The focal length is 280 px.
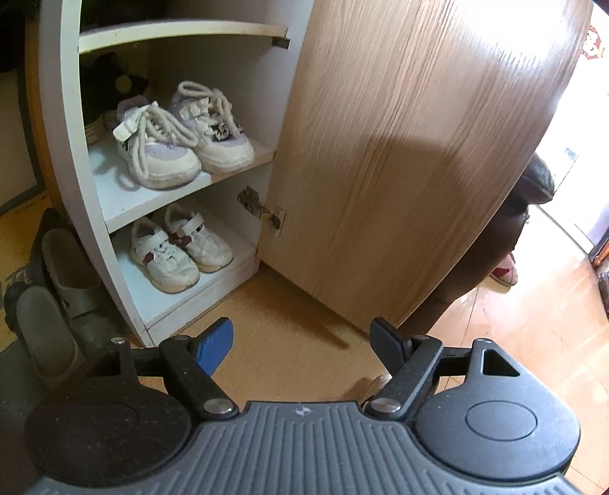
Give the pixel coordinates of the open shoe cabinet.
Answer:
(65, 152)

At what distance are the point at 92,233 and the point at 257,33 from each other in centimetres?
29.1

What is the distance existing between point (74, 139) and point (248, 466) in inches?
9.68

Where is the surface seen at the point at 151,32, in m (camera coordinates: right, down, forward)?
(-0.134, -0.197, 0.168)

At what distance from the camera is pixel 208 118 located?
0.315 meters

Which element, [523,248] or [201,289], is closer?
[201,289]

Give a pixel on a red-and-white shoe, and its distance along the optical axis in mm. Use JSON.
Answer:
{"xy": [504, 269], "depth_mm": 796}

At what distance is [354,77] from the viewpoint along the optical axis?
275 millimetres

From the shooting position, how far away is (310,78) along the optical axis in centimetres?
30.5

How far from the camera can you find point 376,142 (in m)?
0.307

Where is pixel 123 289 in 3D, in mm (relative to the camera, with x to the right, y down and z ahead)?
(-227, 45, 310)

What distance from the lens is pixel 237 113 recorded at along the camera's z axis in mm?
402

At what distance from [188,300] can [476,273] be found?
0.461 metres

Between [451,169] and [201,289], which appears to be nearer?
[451,169]

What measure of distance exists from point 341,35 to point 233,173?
0.221m

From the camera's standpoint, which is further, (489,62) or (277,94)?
(277,94)

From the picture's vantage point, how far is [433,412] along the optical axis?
0.055m

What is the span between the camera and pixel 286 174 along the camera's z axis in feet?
1.352

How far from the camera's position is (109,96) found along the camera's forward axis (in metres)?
0.349
